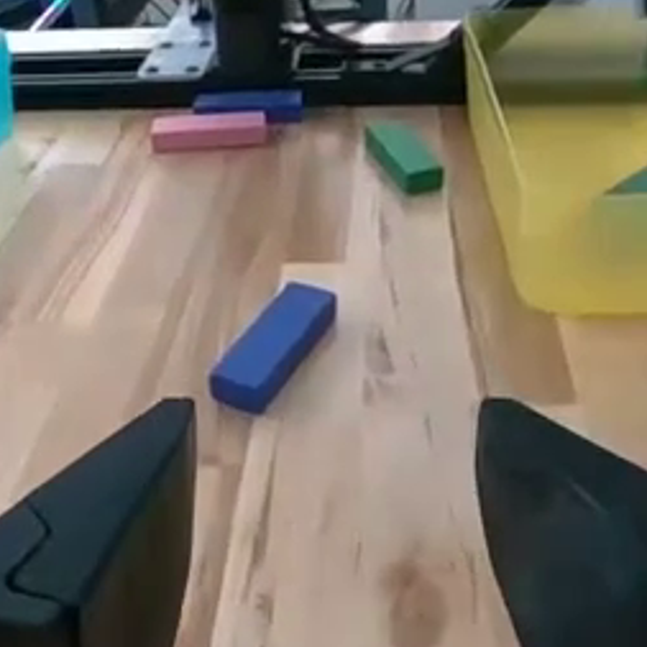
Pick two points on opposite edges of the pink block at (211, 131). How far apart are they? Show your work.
Physical span ≈ 7.6 cm
Edge pixels: (151, 134), (266, 129)
Apparent span = √((266 − 151)² + (134 − 129)²) = 115 px
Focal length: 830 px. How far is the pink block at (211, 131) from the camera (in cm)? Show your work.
Depth = focal length × physical span / apparent span = 830 × 7.6 / 115 = 54.9 cm
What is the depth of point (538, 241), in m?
0.365
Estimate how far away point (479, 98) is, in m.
0.490
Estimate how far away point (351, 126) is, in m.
0.566
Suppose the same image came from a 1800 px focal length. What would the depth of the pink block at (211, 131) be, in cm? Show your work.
Depth = focal length × physical span / apparent span = 1800 × 7.6 / 115 = 119.0 cm
